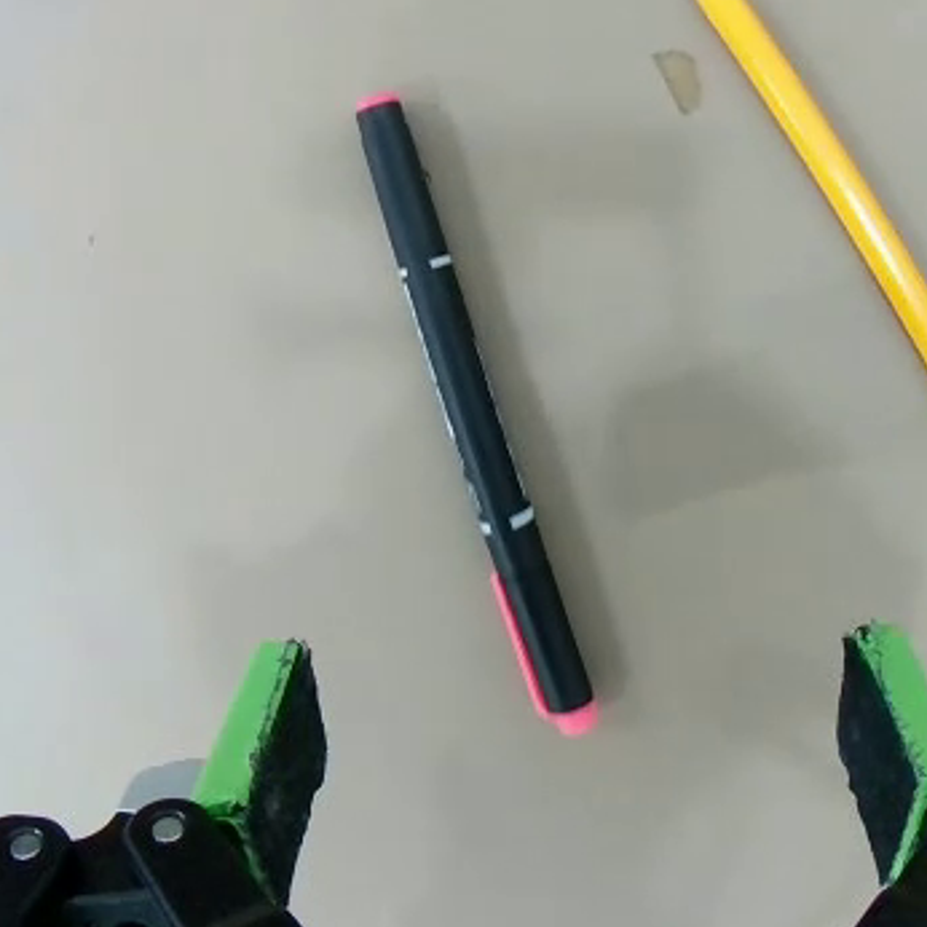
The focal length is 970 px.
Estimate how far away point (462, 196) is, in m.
0.186
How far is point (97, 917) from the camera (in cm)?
8.8
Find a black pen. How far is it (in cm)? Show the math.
Position in the image: (472, 411)
Opposite edges: (370, 99), (573, 732)
Apparent size = sqrt((573 - 370)^2 + (732 - 99)^2) = 665 px
Real size ≈ 13.4 cm
Depth = focal length * real size / apparent size = 970 * 13.4 / 665 = 19.5 cm
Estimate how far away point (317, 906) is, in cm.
22.6
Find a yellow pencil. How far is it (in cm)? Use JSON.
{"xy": [885, 261], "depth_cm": 17.2}
